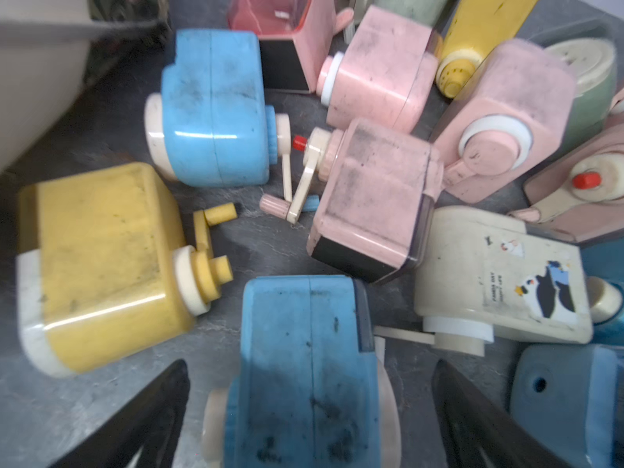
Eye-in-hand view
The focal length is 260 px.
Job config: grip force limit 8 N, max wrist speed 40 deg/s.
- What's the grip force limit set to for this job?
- 8 N
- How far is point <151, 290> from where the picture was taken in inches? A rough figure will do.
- 5 in
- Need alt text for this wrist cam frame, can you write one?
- Scuffed pastel crank sharpeners crowd a dark grey surface, with dark gripper fingers at the bottom edge.
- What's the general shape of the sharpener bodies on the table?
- They are boxy blocks with rounded edges.
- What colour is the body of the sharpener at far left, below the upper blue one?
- Yellow
